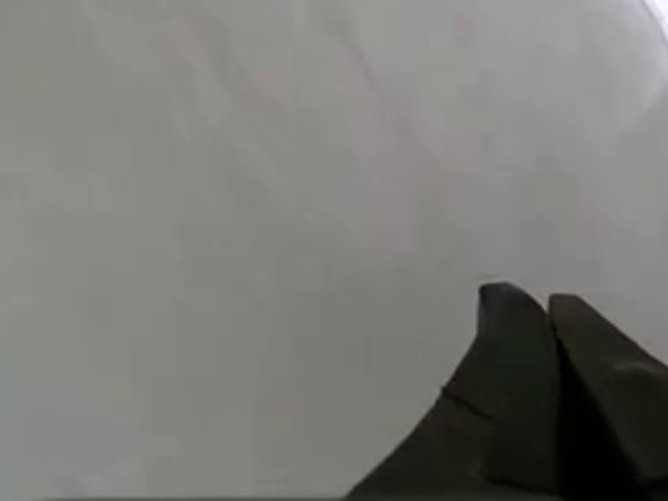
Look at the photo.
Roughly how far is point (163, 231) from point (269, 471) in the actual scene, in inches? Approximately 2.6 in
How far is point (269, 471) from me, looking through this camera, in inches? Approximately 8.5 in
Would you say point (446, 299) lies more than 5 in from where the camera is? Yep
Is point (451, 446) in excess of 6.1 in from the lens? Nope
